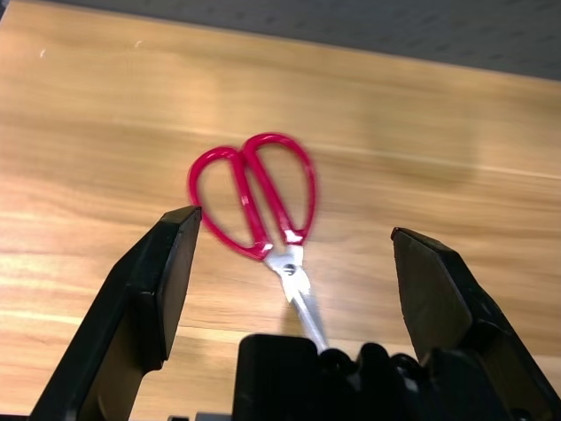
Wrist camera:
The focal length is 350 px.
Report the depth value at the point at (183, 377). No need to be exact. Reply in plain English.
Measured from the camera, the point at (183, 377) is 21 centimetres away.
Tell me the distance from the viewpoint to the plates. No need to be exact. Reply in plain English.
I can't tell, because I don't see any plates.
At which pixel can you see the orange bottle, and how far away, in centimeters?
I can't see the orange bottle here.
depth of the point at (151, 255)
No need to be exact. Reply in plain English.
The range from the camera to the point at (151, 255) is 9 centimetres.
